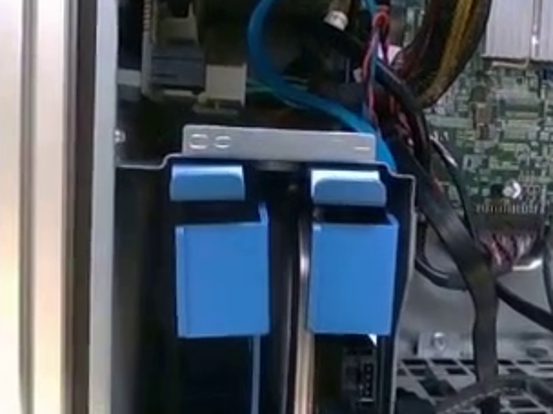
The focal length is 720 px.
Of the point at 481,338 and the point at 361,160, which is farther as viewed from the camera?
the point at 481,338

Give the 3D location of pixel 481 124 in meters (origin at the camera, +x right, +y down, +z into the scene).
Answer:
(0.088, -0.035, 0.304)

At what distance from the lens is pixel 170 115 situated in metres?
0.21

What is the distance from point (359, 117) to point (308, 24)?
0.203 ft

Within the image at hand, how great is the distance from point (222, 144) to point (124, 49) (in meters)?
0.03

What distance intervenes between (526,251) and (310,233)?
189mm

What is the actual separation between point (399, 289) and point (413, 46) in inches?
3.85

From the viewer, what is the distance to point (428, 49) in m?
0.23

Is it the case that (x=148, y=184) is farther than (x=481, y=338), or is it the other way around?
(x=481, y=338)

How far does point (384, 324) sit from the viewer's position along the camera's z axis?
6.66 inches

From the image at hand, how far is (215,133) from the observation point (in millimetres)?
164

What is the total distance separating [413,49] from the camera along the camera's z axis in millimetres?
236

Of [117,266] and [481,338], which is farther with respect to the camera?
[481,338]

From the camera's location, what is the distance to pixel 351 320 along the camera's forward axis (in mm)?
168

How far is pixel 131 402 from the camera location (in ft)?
0.75

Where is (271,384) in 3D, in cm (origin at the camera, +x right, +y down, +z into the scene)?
(-0.1, 4.7, 19.3)

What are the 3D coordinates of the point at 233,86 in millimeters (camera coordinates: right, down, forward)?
(-12, -36, 213)

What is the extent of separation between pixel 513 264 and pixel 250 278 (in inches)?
6.98

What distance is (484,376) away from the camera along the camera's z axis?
0.738 feet

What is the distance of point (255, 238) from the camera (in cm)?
16.6

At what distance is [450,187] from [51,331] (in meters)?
0.19
